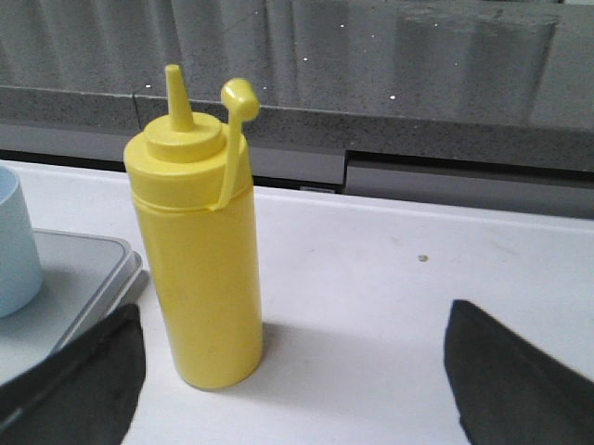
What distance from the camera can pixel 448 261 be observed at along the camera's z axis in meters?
0.41

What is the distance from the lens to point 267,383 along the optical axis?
30.3 cm

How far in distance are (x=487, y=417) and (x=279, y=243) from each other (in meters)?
0.34

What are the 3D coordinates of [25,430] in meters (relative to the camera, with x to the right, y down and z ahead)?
(-0.039, 0.032, 0.066)

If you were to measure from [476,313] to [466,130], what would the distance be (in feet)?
1.15

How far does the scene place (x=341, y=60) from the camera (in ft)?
1.91

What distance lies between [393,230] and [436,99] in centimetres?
14.3

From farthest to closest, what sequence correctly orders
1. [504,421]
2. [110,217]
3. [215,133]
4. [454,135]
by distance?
1. [110,217]
2. [454,135]
3. [215,133]
4. [504,421]

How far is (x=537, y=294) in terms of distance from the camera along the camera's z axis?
371 millimetres

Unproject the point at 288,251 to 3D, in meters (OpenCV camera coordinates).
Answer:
(-0.006, 0.037, 0.419)

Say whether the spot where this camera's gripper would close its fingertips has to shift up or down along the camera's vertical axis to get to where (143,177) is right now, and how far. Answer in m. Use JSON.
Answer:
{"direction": "up", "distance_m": 0.047}

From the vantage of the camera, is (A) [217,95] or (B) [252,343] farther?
(A) [217,95]

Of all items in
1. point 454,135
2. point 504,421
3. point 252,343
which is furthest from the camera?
point 454,135

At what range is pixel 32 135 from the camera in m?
0.55

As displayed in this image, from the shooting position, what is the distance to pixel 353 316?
1.158ft

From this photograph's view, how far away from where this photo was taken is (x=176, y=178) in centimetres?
20.4

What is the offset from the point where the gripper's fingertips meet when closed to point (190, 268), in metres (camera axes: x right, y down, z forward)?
(-0.055, -0.004, 0.112)

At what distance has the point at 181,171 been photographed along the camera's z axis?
205mm

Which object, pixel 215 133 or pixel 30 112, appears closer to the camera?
pixel 215 133

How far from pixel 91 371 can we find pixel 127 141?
47.2 cm

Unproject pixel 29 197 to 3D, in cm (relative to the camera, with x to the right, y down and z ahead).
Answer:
(-28.6, -1.6, 49.8)

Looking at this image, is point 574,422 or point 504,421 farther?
point 504,421

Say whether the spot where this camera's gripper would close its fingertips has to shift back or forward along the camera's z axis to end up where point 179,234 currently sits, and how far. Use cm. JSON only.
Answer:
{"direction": "forward", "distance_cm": 9.9}

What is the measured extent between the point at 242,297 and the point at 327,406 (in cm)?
9.8

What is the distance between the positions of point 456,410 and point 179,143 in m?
0.23

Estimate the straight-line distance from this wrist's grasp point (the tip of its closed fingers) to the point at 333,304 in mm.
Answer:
252

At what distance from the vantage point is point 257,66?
563 millimetres
